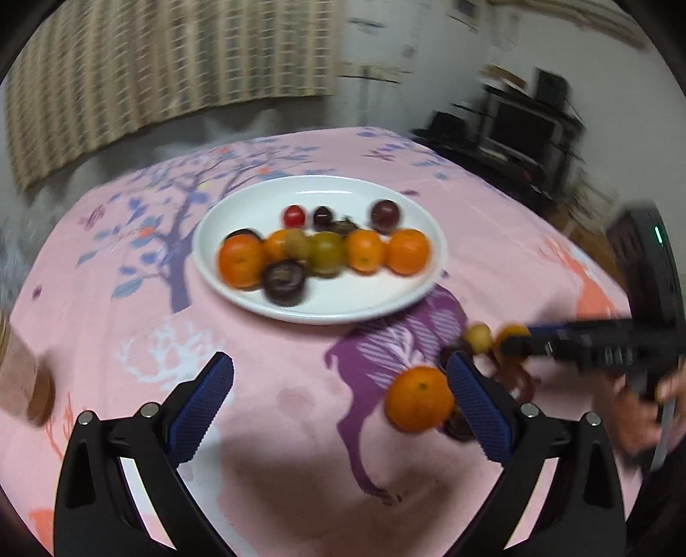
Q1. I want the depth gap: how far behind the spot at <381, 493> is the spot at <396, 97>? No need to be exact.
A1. 96 cm

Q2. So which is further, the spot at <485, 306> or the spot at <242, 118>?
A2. The spot at <242, 118>

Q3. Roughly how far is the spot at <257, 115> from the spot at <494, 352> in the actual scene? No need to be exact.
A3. 112 cm

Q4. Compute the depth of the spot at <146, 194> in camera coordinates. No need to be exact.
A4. 36 cm

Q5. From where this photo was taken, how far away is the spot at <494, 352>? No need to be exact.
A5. 18 cm

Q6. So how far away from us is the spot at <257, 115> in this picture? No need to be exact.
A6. 89 cm

